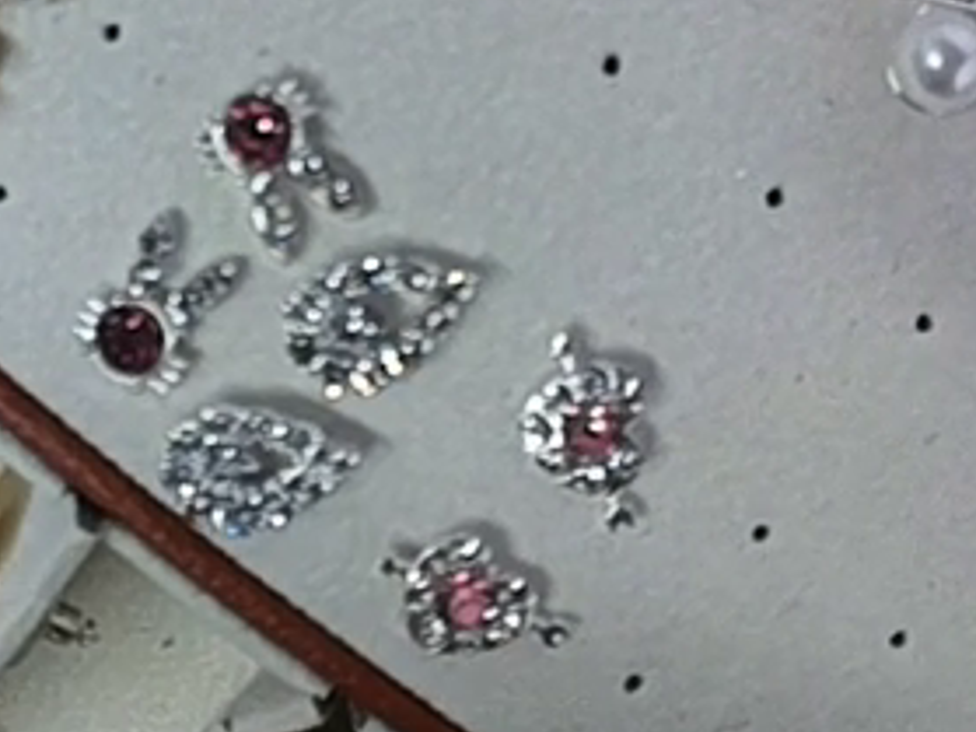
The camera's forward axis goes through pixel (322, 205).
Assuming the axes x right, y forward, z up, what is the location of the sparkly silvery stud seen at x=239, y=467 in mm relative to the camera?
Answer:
(-6, 81, -18)
